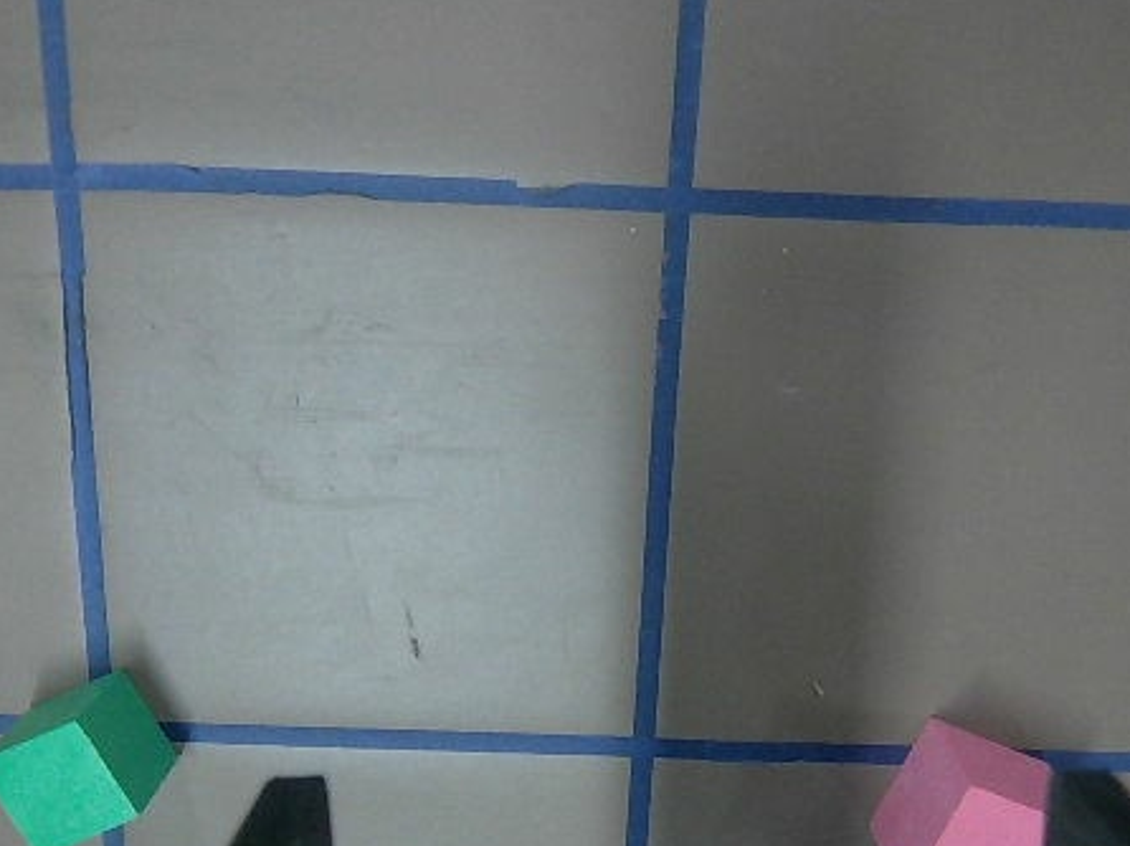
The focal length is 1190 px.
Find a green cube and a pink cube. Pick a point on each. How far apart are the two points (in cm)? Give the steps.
Green cube: at (82, 763), depth ≈ 47.7 cm
Pink cube: at (961, 821), depth ≈ 47.0 cm
Gap in the image plane ≈ 35.2 cm
Depth gap = 47.7 − 47.0 = 0.7 cm
Straight-line distance = √(gap in the image plane² + depth gap²) = √(35.2² + 0.7²) = 35.2 cm
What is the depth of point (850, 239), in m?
0.467
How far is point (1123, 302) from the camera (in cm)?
47.4
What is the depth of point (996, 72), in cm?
45.0
